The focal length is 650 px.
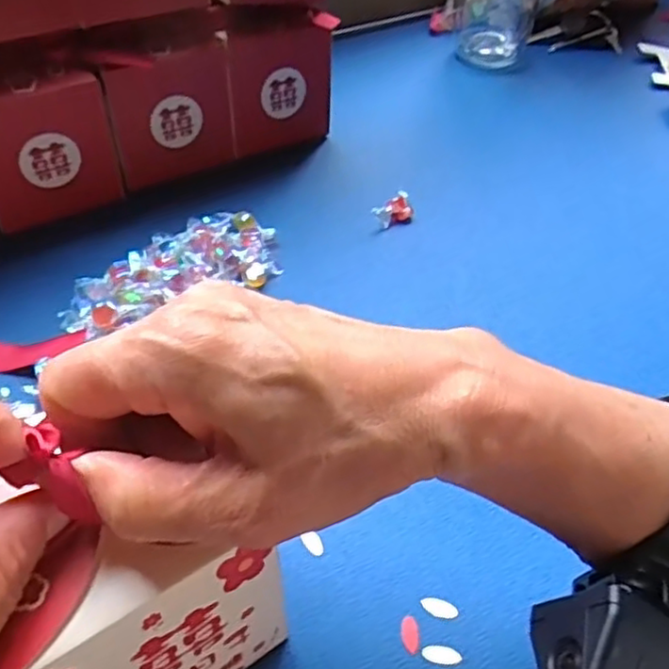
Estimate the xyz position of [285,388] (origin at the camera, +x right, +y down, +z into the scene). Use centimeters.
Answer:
(-1.2, 1.3, 16.0)

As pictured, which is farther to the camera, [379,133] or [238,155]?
[379,133]

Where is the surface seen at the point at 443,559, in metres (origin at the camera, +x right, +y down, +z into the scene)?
(0.045, 0.093, 0.269)

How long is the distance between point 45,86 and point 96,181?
6.8 cm

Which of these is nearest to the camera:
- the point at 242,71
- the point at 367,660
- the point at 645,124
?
the point at 367,660

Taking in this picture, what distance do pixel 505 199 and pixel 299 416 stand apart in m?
0.34

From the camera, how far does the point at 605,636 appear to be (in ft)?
0.55

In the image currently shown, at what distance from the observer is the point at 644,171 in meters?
0.48

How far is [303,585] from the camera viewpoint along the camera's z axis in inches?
10.27

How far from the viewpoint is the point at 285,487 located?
6.36 inches

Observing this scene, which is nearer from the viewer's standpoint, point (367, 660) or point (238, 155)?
point (367, 660)

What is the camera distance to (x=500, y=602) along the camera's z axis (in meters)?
0.26

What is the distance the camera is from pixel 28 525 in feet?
0.54

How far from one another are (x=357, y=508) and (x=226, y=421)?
41 millimetres

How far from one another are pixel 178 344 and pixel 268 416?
0.091 ft

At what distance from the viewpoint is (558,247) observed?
0.42 meters

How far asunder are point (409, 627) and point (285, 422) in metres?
0.13

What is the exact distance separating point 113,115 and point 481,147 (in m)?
0.28

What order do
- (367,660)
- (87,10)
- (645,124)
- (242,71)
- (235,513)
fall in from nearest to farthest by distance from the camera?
(235,513) < (367,660) < (87,10) < (242,71) < (645,124)

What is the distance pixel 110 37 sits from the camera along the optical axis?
414mm

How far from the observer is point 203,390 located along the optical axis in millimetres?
158

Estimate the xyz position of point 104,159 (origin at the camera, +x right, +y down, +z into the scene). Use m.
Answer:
(-0.150, -0.114, 0.427)

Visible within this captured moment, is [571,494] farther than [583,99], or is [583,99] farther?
[583,99]
